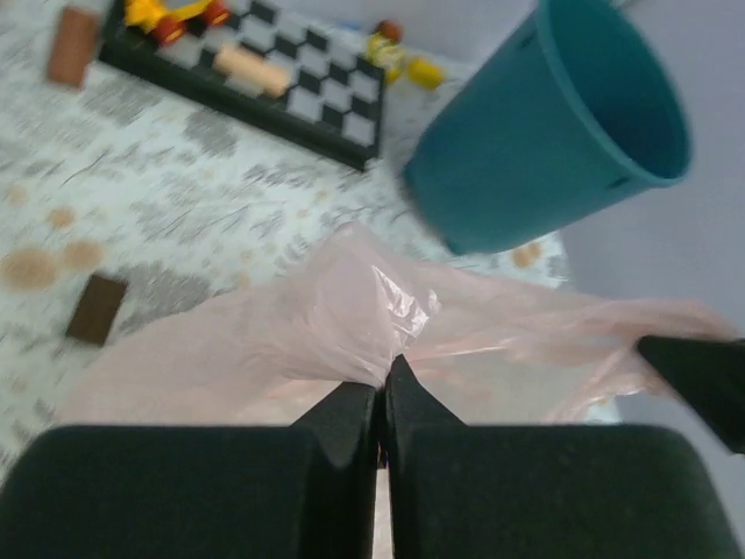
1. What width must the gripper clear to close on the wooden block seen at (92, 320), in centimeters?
3.0 centimetres
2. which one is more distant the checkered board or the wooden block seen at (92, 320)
the checkered board
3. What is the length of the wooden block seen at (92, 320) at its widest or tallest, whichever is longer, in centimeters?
5.6 centimetres
